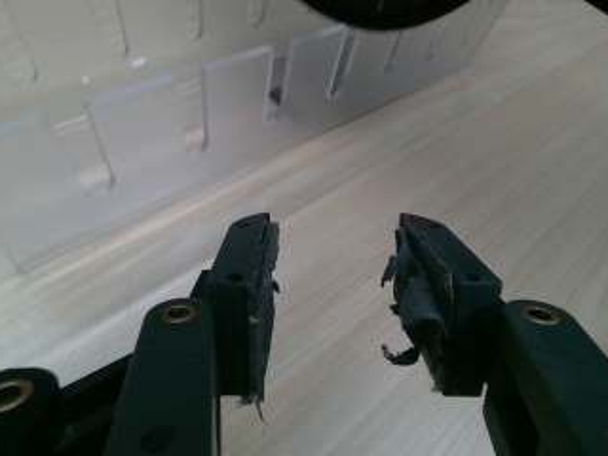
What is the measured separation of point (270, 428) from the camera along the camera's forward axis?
141 mm

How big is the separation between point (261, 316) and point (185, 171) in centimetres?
10.3

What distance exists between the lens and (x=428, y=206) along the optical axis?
0.21 meters

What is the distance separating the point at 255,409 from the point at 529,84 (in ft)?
0.99

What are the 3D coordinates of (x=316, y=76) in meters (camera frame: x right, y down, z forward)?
(0.005, -0.066, 0.179)

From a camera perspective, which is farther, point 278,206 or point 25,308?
point 278,206

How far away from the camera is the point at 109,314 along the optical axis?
0.15m

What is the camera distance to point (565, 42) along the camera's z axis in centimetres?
36.1

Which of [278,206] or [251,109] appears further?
[278,206]

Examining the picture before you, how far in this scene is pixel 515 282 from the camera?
0.656 ft

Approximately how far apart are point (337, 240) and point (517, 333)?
0.413 ft

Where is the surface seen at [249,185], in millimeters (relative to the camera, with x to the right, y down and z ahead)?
(-26, -20, 196)

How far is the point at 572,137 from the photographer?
281 mm

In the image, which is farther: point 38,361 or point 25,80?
point 25,80

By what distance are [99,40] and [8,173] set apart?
0.279 ft

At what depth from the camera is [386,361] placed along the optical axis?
6.42 inches

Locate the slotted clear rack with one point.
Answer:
(133,143)

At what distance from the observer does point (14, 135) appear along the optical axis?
0.11 metres
